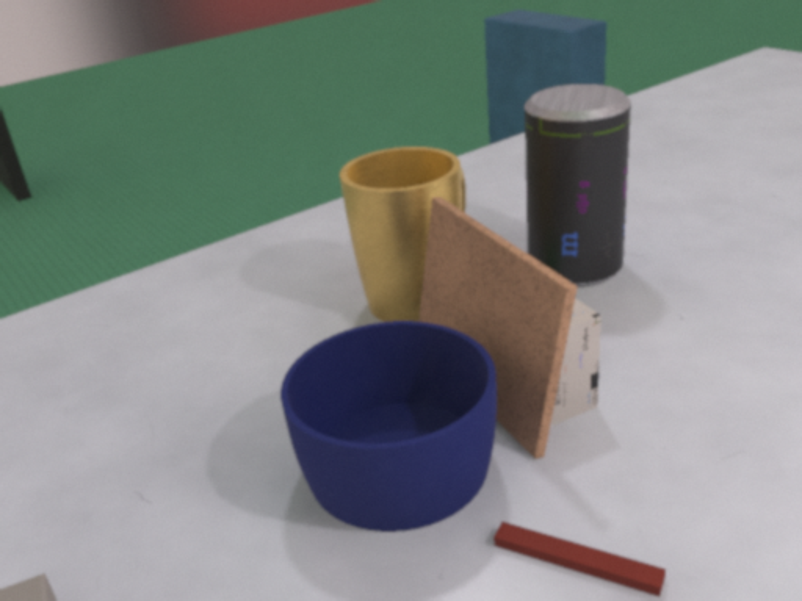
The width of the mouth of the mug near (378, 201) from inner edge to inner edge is 6.7 cm.
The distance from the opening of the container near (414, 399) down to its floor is 4.9 cm.
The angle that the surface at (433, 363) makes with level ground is 86°.
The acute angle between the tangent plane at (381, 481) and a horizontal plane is 87°.
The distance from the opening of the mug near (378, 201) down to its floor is 9.4 cm.
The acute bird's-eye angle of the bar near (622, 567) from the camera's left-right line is 27°.
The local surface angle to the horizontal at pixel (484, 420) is 89°.
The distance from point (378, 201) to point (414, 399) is 12.0 cm.
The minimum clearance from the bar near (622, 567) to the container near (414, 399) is 2.1 cm.
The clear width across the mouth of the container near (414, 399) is 9.5 cm.
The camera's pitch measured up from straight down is 60°.
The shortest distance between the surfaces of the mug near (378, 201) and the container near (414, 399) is 7.7 cm.
